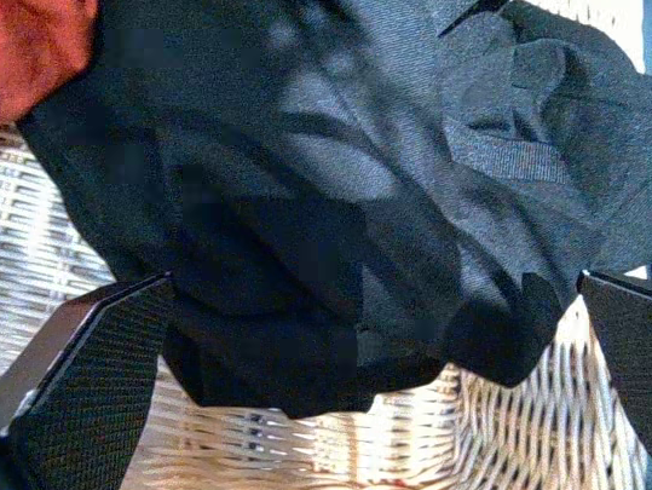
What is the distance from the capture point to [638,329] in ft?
0.29

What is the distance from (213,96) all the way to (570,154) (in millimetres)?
107

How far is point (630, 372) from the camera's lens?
0.09 m

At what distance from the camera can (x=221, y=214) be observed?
0.447ft

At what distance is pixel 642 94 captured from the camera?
0.14m

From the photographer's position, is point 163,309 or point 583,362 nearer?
point 163,309

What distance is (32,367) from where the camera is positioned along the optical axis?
67 millimetres

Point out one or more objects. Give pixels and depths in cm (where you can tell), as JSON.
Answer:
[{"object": "red garment", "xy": [11, 35]}, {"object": "wicker", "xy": [350, 461], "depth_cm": 18.0}, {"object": "black garment", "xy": [363, 194]}]

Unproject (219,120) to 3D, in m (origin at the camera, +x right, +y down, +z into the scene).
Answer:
(-0.029, -0.034, 0.131)

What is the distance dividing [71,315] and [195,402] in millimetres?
101

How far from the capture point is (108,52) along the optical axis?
142 millimetres

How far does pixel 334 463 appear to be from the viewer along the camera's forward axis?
17.9 cm

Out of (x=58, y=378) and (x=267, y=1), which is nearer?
(x=58, y=378)

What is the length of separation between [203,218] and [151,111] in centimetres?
3.4

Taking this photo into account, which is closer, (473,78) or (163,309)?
(163,309)

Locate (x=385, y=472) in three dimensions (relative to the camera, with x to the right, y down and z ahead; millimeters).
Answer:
(23, 87, 182)

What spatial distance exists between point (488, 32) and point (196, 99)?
10.3 cm

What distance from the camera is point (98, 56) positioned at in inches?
5.68
